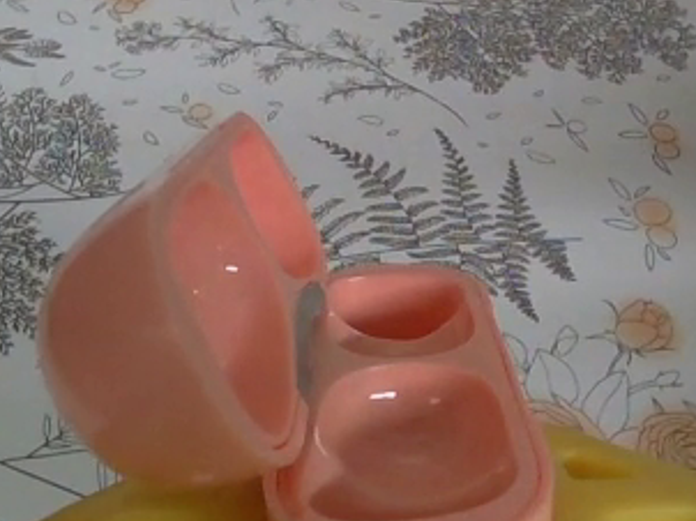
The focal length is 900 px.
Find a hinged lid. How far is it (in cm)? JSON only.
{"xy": [167, 323], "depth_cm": 5.6}
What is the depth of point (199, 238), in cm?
6.8
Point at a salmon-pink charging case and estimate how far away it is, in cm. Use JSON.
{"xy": [402, 464], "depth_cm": 6.6}
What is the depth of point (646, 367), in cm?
26.1
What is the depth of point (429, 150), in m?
0.308
